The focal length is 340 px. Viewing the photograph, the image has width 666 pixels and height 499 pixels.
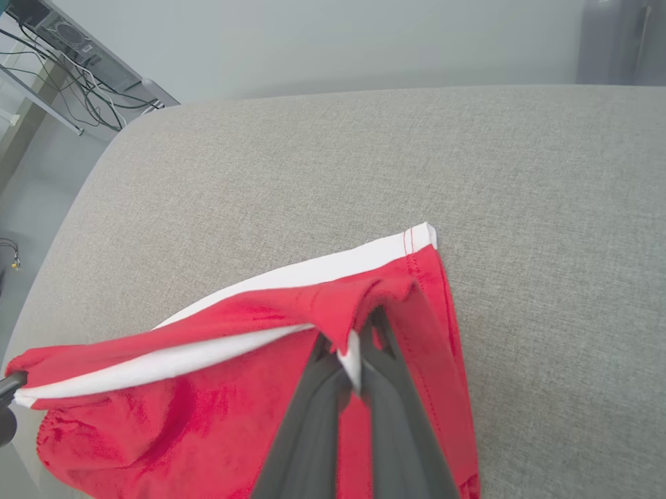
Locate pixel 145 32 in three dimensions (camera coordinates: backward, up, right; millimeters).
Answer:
(-741, 444, -383)

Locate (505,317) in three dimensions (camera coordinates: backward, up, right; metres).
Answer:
(-0.169, -0.035, 0.088)

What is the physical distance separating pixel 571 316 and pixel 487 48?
1.520 ft

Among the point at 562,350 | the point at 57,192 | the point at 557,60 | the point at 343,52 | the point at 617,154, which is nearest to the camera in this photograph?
the point at 562,350

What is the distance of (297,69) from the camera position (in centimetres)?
67.0

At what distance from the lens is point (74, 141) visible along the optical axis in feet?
5.03

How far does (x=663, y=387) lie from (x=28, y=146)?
7.883 feet

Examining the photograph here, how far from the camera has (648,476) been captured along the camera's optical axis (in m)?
0.12

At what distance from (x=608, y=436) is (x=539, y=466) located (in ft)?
0.10

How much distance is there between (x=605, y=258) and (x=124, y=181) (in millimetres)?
504

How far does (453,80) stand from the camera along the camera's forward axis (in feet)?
1.80

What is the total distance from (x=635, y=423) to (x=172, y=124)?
0.54 meters

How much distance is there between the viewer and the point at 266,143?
1.120 feet

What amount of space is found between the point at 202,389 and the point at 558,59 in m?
0.57

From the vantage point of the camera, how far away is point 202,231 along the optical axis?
0.32 m

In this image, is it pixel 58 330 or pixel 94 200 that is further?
pixel 94 200

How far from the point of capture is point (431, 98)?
0.914ft

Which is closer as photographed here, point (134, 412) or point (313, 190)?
point (134, 412)

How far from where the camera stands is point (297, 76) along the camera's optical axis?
0.69m

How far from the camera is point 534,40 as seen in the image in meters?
0.45

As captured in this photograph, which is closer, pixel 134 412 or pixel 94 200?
pixel 134 412

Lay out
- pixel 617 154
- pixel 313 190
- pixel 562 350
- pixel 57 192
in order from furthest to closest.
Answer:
pixel 57 192 > pixel 313 190 > pixel 617 154 > pixel 562 350

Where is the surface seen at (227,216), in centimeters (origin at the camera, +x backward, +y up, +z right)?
(-31.3, 2.9, -9.4)
